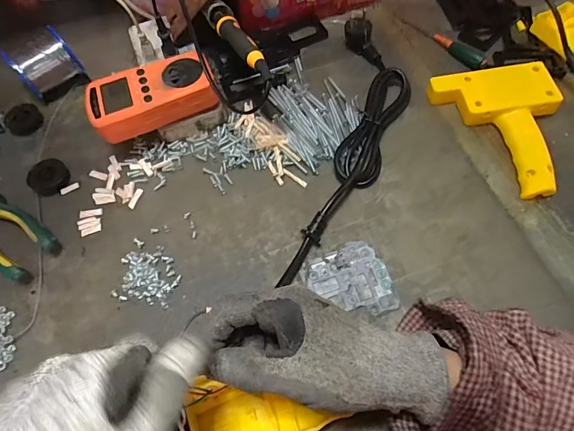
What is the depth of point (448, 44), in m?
0.482
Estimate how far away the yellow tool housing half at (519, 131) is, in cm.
41.0
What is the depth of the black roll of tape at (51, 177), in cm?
41.4
